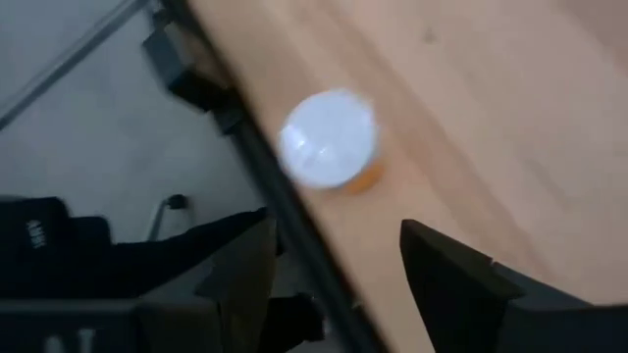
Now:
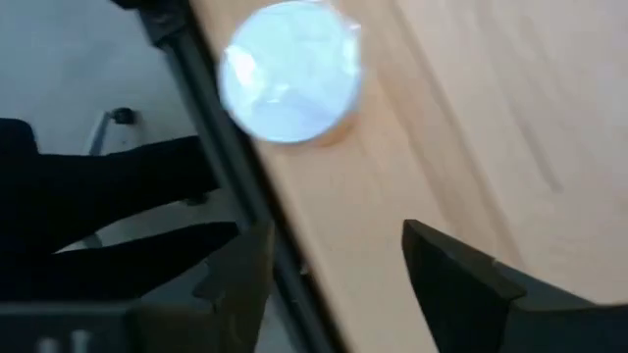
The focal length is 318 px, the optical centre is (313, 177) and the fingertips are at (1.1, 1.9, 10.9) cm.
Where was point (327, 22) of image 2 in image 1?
[349, 104]
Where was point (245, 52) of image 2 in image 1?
[296, 130]
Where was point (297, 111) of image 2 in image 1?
[333, 163]
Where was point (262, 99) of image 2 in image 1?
[309, 159]
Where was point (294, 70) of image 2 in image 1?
[330, 137]
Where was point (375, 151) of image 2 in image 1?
[400, 193]
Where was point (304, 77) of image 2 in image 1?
[337, 141]
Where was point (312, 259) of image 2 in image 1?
[361, 292]
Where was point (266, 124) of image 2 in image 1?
[313, 175]
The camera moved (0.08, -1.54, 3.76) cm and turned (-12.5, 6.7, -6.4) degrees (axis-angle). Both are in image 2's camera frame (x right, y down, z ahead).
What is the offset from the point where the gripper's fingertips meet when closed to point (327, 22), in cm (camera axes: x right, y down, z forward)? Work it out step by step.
In image 1: (349, 104)
Lens distortion: small
Without the rotation = (349, 104) rotated by (12.5, -6.7, 6.4) degrees = (325, 30)
Parallax in y = 30 - 22 = 8 px, too small to triangulate
Depth ~ 9.4 cm
Right of the camera = (x - centre x) * depth / focal length = (327 - 313) * 9.4 / 318 = 0.4 cm
Down from the camera = (y - centre y) * depth / focal length = (22 - 177) * 9.4 / 318 = -4.6 cm
Offset = (right, down, depth) - fingertips = (0.4, -4.6, 9.4) - (1.1, 1.9, 10.9) = (-0.7, -6.5, -1.5) cm
Between the fingers? no
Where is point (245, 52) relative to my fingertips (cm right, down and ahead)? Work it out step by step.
In image 1: (296, 130)
Lens distortion: small
Without the rotation = (296, 130) rotated by (12.5, -6.7, 6.4) degrees = (266, 51)
Parallax in x = 266 - 245 = 21 px
Pixels from centre = 266 - 313 = -47 px
Depth = (focal length * move right - pixels from centre * move ahead) / parallax = (318 * 0.08 - (-47) * 3.76) / 21 = (25.44 - (-176.72)) / 21 = 202.16 / 21 = 9.6 cm
Right of the camera = (x - centre x) * depth / focal length = (245 - 313) * 9.6 / 318 = -2.1 cm
Down from the camera = (y - centre y) * depth / focal length = (52 - 177) * 9.6 / 318 = -3.8 cm
Offset = (right, down, depth) - fingertips = (-2.1, -3.8, 9.6) - (1.1, 1.9, 10.9) = (-3.2, -5.7, -1.3) cm
Between the fingers? no
